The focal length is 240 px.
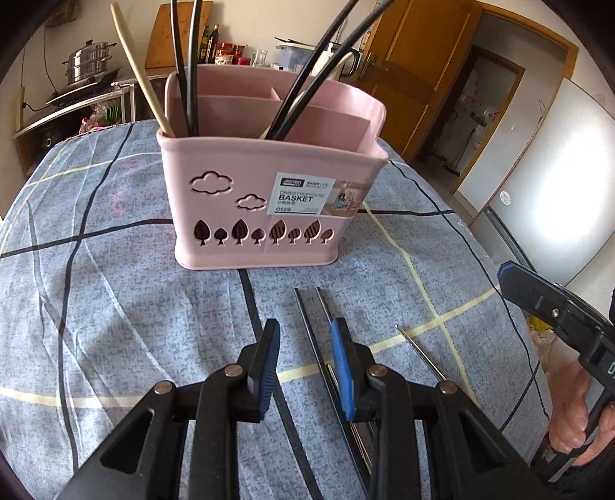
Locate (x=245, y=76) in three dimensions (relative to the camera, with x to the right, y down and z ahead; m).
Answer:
(-0.047, -0.149, 0.139)

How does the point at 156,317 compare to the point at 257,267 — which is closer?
the point at 156,317

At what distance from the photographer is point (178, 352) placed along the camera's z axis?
131mm

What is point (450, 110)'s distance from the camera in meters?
2.188

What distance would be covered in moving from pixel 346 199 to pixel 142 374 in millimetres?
181

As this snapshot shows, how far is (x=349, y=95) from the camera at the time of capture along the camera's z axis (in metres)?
0.164

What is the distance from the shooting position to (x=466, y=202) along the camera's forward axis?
225.1 cm

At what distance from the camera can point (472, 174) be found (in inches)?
81.94

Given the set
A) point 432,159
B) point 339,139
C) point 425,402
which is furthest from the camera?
point 432,159

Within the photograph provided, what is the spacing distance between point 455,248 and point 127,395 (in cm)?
39.2

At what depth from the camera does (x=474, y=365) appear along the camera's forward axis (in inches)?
7.12

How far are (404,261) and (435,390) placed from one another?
191mm

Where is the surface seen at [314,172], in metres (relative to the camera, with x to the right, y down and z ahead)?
(0.006, -0.055, 0.133)

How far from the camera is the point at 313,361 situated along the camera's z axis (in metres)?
0.153

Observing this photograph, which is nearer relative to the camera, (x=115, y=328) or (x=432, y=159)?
(x=115, y=328)

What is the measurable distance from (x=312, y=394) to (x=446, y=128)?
3.638 meters

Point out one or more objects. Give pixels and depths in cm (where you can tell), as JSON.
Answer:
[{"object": "pink basket", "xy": [265, 180], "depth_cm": 13.1}, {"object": "pale wooden chopstick", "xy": [140, 73]}, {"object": "counter", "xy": [107, 292], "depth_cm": 13.4}]

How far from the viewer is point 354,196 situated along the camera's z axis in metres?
0.157
